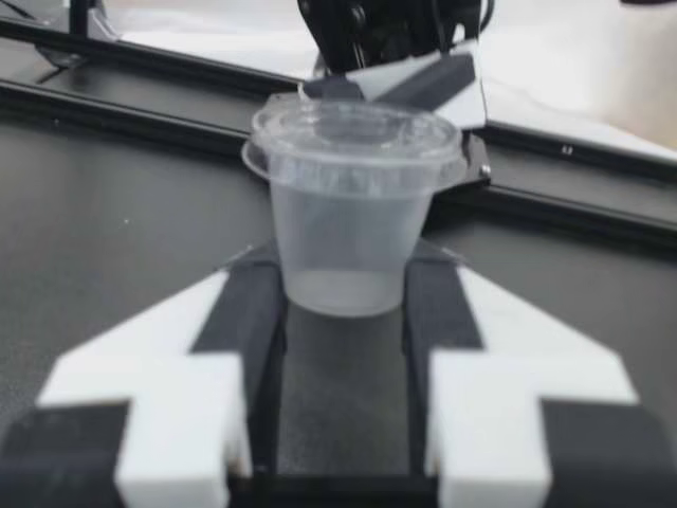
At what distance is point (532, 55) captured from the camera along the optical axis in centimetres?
79.8

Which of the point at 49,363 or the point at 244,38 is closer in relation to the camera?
the point at 49,363

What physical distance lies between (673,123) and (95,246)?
69.4 cm

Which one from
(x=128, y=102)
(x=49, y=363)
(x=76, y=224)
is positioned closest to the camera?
(x=49, y=363)

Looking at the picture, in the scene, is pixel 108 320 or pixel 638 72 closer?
pixel 108 320

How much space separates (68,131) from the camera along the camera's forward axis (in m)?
0.537

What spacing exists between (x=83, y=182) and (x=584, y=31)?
0.594 metres

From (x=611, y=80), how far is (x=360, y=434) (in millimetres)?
646

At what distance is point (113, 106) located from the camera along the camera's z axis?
56.4 centimetres

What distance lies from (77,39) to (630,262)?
57.9cm

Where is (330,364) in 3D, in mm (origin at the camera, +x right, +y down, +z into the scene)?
(-2, 52, 349)

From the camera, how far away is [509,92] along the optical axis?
2.661ft

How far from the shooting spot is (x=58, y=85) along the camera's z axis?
61.3 centimetres

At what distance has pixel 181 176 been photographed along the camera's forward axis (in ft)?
1.658

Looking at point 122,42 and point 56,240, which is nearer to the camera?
point 56,240

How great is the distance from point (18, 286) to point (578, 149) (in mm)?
505

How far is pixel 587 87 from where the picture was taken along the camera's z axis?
80.1 centimetres

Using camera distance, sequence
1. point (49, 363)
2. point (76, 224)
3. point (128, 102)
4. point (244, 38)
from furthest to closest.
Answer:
point (244, 38), point (128, 102), point (76, 224), point (49, 363)

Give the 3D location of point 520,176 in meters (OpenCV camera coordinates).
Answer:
(0.160, -0.076, 0.581)

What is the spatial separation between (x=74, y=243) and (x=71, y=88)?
27.7 cm

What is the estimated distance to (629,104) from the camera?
79.9cm

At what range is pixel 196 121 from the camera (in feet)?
1.865

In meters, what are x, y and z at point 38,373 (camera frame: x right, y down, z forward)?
(-0.132, 0.049, 0.300)
